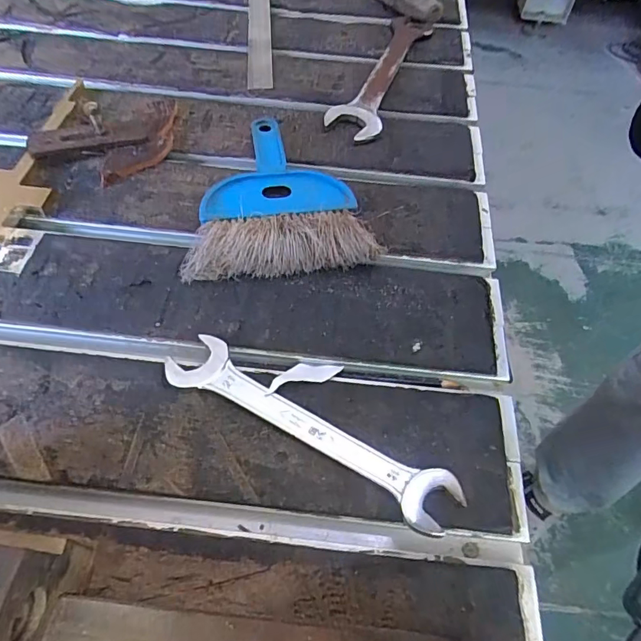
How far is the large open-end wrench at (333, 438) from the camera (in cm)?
28.2
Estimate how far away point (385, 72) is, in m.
0.502
